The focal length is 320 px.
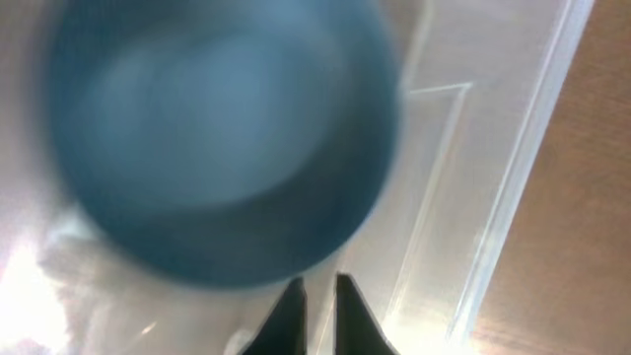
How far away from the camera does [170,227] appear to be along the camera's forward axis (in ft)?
0.721

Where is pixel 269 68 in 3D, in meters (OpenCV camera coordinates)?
(-0.029, -0.073, 0.217)

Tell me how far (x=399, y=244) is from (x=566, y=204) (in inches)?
4.91

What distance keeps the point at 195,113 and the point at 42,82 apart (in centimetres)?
10.5

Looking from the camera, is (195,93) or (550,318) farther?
(550,318)

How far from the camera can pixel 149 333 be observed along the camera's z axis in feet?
0.793

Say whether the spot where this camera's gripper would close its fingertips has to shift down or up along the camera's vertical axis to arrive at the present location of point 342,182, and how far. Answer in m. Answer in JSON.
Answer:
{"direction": "up", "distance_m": 0.031}

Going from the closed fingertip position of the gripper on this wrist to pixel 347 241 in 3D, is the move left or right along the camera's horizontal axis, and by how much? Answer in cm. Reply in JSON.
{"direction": "right", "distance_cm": 2.6}

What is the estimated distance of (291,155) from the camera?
22.2 cm

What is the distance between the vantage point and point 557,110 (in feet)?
0.734

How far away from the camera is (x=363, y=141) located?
0.222 m

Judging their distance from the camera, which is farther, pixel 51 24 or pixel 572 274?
pixel 572 274

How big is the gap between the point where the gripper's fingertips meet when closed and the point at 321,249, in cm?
13.7

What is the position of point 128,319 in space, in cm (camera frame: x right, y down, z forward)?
(-14.0, 10.9, 24.1)

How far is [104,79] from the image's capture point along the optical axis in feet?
0.697

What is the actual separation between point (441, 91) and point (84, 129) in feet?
0.809

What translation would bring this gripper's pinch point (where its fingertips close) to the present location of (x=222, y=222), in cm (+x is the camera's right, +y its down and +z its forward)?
(-6.3, -0.3, 12.9)

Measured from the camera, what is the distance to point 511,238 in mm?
234

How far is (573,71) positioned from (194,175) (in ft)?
0.895

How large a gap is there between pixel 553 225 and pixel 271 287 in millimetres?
213

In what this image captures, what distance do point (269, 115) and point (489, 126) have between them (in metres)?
0.155

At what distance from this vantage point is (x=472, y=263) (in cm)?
23.6

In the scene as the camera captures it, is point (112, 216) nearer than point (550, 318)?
Yes

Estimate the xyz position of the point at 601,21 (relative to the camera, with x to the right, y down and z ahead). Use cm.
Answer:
(19.8, -10.7, 21.8)

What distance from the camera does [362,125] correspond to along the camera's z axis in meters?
0.220
